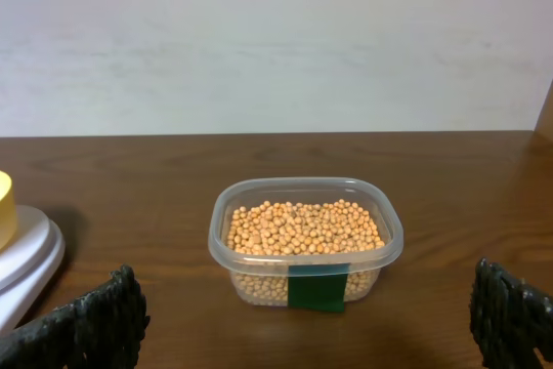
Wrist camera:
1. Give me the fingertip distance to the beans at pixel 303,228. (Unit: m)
roughly 0.200 m
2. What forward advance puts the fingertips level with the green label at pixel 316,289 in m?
roughly 0.138 m
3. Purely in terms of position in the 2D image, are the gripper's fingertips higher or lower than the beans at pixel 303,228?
lower
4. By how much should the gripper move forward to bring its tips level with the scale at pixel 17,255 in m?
roughly 0.159 m
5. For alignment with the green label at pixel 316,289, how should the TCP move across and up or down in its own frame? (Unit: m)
0.013 m right, 0.120 m down
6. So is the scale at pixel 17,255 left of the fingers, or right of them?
left
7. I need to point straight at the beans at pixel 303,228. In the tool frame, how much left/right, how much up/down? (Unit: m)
0.002 m right, 0.087 m down
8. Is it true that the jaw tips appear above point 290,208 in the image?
no
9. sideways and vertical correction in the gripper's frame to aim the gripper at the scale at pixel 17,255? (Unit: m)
0.245 m left, 0.105 m down
